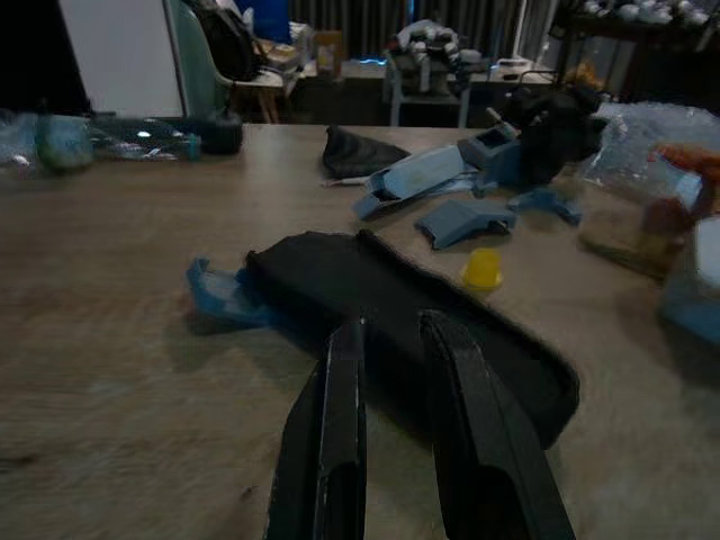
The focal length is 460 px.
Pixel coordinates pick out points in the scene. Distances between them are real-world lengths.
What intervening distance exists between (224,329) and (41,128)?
0.343 meters

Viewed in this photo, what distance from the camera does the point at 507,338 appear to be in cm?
23.8

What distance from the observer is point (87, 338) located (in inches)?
9.80

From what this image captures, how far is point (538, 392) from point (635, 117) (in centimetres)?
40.9

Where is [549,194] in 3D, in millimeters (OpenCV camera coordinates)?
(172, -64, 420)

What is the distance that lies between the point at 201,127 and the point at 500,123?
33.0 cm

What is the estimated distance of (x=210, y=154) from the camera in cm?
52.1

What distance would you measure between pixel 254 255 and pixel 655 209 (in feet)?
1.097

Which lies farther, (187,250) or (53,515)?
(187,250)

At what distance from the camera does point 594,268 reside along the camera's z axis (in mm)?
327

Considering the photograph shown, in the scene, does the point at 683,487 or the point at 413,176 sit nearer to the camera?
the point at 683,487

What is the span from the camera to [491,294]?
0.297 m

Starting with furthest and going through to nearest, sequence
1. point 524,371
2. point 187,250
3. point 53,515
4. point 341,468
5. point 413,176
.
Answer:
point 413,176
point 187,250
point 524,371
point 53,515
point 341,468

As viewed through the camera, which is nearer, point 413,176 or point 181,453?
point 181,453

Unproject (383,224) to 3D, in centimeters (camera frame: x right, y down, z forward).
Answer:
(1.8, -3.3, 38.6)

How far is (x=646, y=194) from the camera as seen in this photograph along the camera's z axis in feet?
1.453

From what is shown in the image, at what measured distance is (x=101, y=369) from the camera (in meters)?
0.230

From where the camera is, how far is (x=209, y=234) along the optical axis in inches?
13.97

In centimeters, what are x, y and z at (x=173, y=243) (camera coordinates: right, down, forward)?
(-14.0, -1.5, 34.1)

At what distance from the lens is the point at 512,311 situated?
0.281 metres

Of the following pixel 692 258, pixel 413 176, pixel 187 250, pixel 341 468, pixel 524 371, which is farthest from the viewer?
pixel 413 176

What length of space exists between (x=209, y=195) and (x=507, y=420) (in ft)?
1.297

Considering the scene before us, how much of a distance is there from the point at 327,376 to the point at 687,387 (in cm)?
22.7
